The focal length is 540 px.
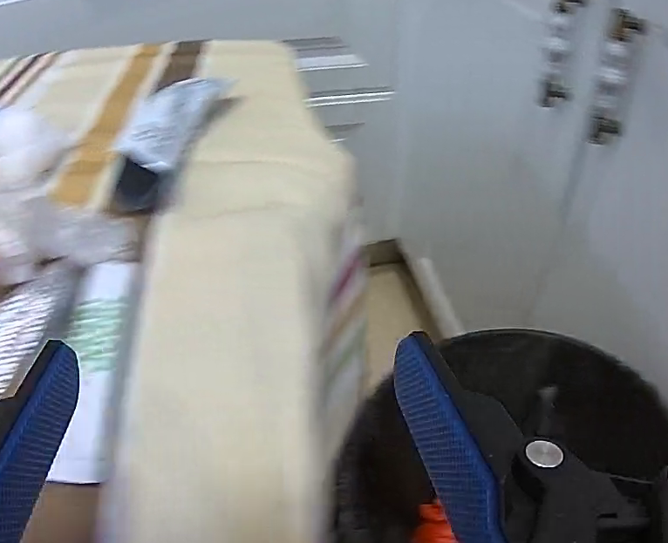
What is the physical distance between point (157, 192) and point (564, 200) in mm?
417

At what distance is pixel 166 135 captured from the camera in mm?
239

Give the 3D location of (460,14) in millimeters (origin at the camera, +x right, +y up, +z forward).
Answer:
(173, 319, 617)

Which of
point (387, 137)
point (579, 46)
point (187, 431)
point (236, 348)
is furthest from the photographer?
point (387, 137)

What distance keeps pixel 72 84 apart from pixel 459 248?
57.9cm

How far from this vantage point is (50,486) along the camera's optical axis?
13.8 cm

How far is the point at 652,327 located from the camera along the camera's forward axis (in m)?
0.401

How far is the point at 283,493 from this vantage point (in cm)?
14.7

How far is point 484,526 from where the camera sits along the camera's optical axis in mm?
74

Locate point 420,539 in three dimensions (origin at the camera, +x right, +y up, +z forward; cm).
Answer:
(7.6, -21.1, 38.2)

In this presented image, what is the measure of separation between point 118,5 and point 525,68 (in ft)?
1.702

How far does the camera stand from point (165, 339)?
18.6cm

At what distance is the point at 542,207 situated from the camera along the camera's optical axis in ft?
1.797

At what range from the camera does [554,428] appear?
43.4 cm

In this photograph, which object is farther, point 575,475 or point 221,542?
point 221,542

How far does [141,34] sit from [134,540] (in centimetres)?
68.1

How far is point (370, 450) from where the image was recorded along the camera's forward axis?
1.198 feet

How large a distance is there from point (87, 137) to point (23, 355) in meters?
0.180

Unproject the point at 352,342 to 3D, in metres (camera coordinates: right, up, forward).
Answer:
(0.011, -0.041, 0.308)

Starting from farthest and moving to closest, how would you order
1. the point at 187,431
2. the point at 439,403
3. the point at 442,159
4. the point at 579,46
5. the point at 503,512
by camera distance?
the point at 442,159 > the point at 579,46 > the point at 187,431 > the point at 439,403 > the point at 503,512

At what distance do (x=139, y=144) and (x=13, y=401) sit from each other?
0.165 meters

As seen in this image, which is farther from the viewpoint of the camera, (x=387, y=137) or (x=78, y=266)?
(x=387, y=137)

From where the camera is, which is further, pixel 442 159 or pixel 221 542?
pixel 442 159
